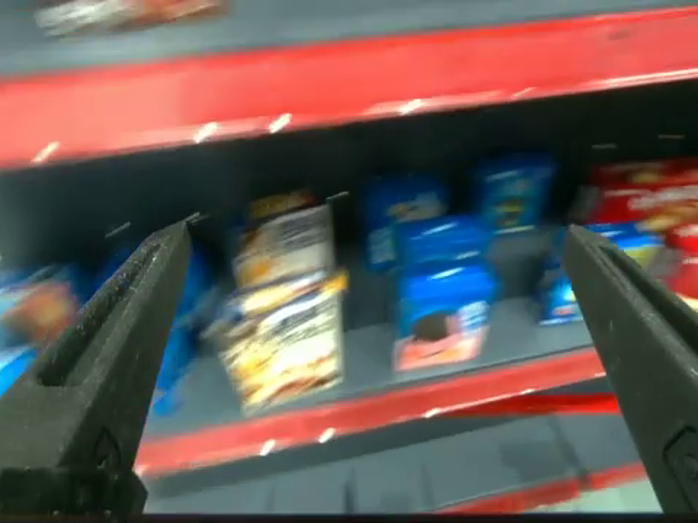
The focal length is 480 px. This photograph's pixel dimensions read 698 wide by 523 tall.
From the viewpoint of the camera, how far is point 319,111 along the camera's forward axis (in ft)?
0.859

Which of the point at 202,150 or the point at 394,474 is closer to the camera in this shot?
the point at 202,150

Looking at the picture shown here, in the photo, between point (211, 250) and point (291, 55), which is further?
point (211, 250)

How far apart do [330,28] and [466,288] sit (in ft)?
1.017

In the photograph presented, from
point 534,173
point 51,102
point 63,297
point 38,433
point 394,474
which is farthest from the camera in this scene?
point 394,474

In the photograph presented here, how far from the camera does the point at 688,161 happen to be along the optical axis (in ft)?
2.197

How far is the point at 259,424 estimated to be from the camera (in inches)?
21.22

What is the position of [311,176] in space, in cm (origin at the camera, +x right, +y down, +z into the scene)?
(-5.3, -11.5, 65.6)

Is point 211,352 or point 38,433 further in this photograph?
point 211,352

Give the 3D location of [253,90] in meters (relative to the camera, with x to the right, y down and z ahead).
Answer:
(-0.051, -0.090, 0.253)

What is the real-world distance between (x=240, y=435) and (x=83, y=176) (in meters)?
0.374

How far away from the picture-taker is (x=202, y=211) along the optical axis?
0.659 m

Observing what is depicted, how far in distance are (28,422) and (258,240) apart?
0.479 m

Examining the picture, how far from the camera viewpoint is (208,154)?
60.5cm

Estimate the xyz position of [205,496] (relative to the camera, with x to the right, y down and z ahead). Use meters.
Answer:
(-0.250, 0.406, 0.812)

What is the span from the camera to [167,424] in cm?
53.0

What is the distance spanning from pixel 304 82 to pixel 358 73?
2.9 centimetres

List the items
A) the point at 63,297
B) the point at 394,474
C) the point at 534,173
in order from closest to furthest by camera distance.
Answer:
the point at 63,297 < the point at 534,173 < the point at 394,474

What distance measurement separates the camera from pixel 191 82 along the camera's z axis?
0.247 meters

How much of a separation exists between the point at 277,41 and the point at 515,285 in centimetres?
51.0

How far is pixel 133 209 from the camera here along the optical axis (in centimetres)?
63.7

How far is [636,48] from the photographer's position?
28.7cm

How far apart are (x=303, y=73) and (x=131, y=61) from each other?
0.087 meters
